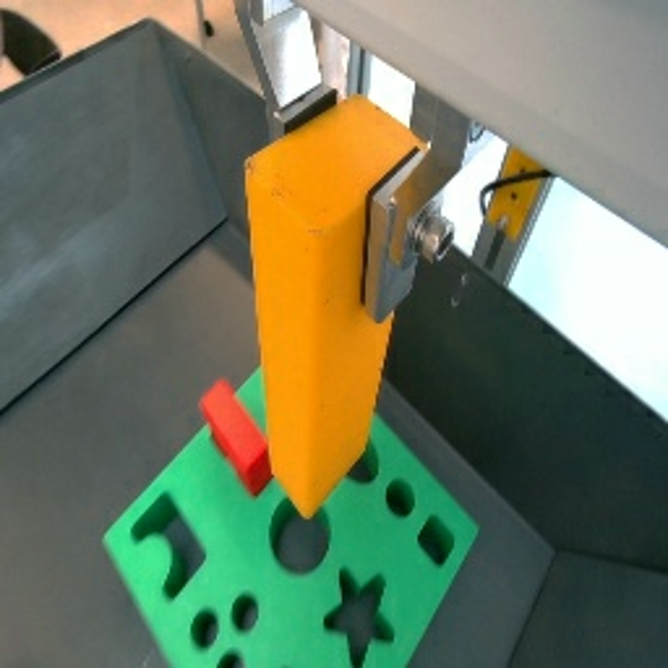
Find the depth of the surface at (238, 533). Use cm. Number only. -> 34.6
Find the depth of the surface at (296, 356). Use cm. Number only. -> 14.8
Find the depth of the surface at (277, 32). Use cm. Number only. -> 12.1
